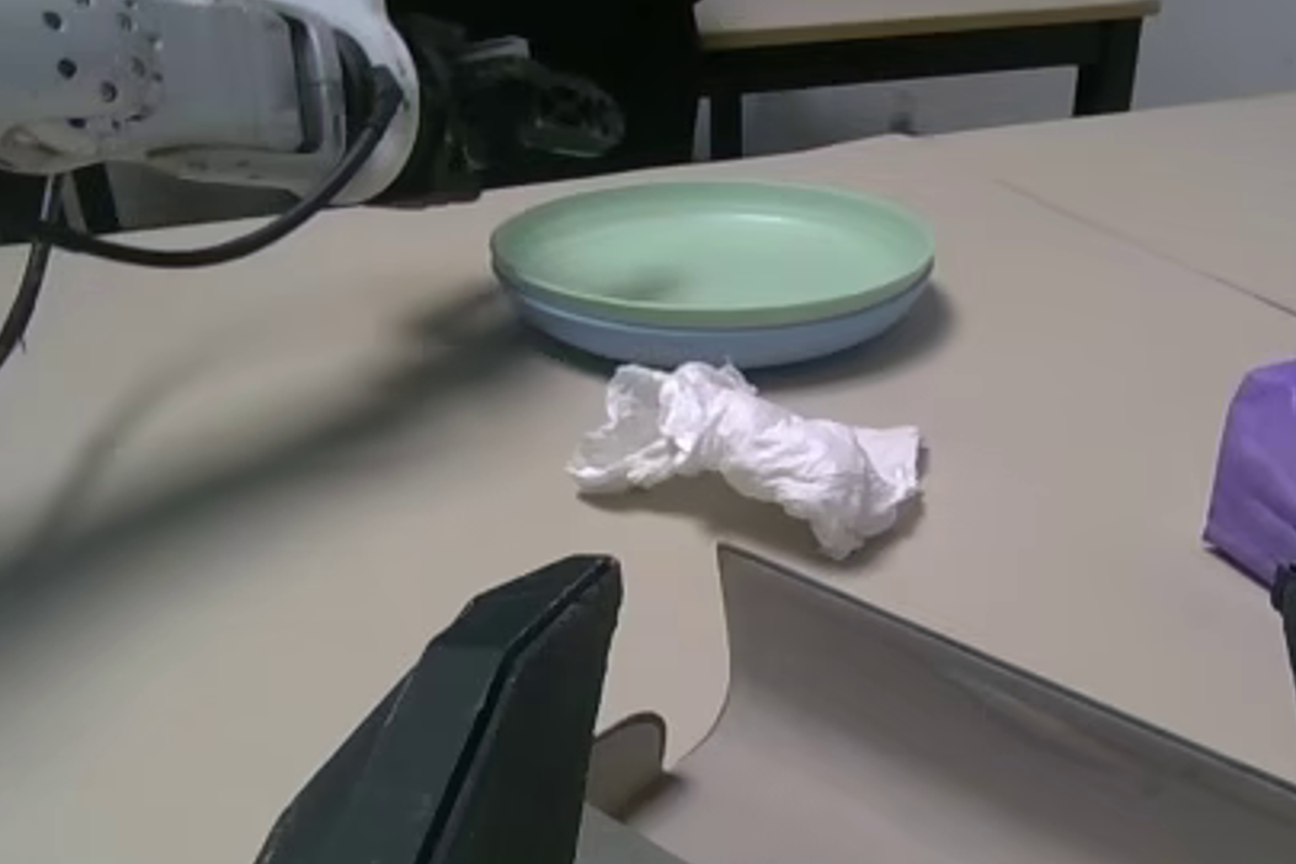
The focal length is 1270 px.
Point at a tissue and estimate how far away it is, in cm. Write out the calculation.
Position in the image: (680, 420)
Opposite edges: (606, 416), (909, 495)
Apparent size = sqrt((909 - 606)^2 + (495 - 416)^2) = 313 px
Real size ≈ 9.9 cm
Depth = focal length * real size / apparent size = 1270 * 9.9 / 313 = 40.2 cm
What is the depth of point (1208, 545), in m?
0.398
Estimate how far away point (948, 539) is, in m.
0.398
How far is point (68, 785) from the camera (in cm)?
28.5
